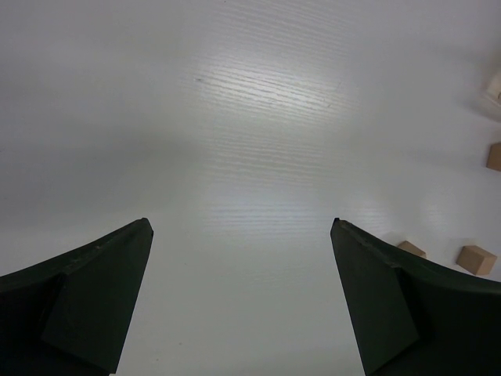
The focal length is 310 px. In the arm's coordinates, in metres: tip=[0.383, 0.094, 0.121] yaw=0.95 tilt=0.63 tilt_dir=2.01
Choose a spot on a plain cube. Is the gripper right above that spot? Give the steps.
Plain cube: pixel (473, 258)
Going straight down, the gripper lands at: (197, 169)
Error right in the image ≈ 0.367 m
Error up in the image ≈ -0.163 m
Image right, in the arm's axes = (cos(yaw), sin(yaw)) = (cos(0.95), sin(0.95)) = (0.582, 0.813)
Image up, in the arm's axes = (-sin(yaw), cos(yaw)) = (-0.813, 0.582)
Move = error right · image right + error up · image up = 0.367 · (0.582, 0.813) + (-0.163) · (-0.813, 0.582) = (0.346, 0.204) m
New position = tip + move = (0.383, 0.094) + (0.346, 0.204) = (0.729, 0.298) m
Distance to move = √(0.346² + 0.204²) = 0.402 m
Lined up (within 0.02 m)? 0.402 ≥ 0.02, so no
